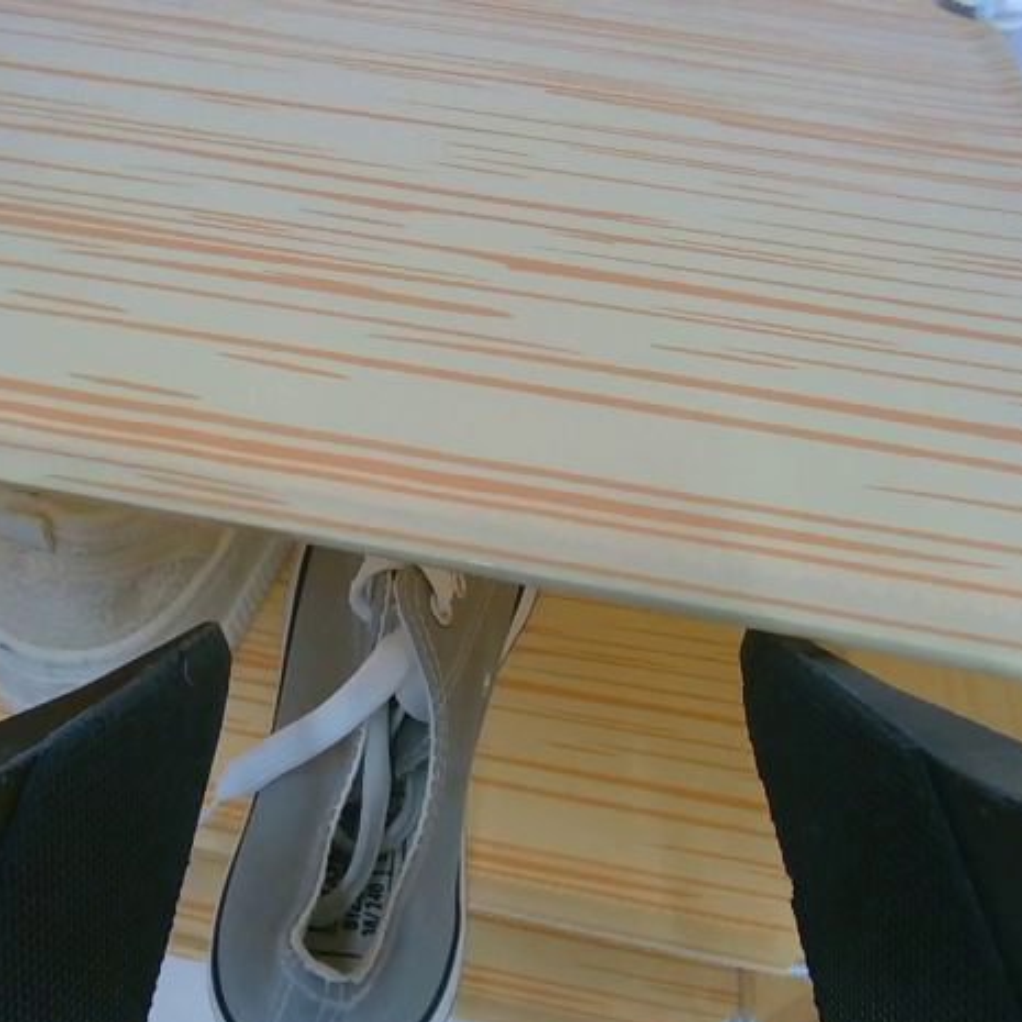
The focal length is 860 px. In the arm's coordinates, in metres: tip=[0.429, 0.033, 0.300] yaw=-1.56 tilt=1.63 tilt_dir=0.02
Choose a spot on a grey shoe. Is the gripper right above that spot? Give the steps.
Grey shoe: pixel (354, 836)
Spot straight below the gripper: (477, 639)
Offset right in the picture ≈ -0.024 m
Offset up in the picture ≈ 0.005 m (as if seen from straight overhead; perspective puts the point's pixel below the landing spot)
Picture right, in the arm's axes = (cos(yaw), sin(yaw)) = (cos(-1.56), sin(-1.56)) = (0.011, -1.000)
Picture up, in the arm's axes = (-sin(yaw), cos(yaw)) = (1.000, 0.011)
Move = offset right × picture right + offset up × picture up = -0.024 × (0.011, -1.000) + 0.005 × (1.000, 0.011) = (0.005, 0.024) m
New position = tip + move = (0.429, 0.033) + (0.005, 0.024) = (0.434, 0.057) m
Length of the move = √(0.005² + 0.024²) = 0.025 m
Lined up (within 0.02 m)? 0.025 ≥ 0.02, so no
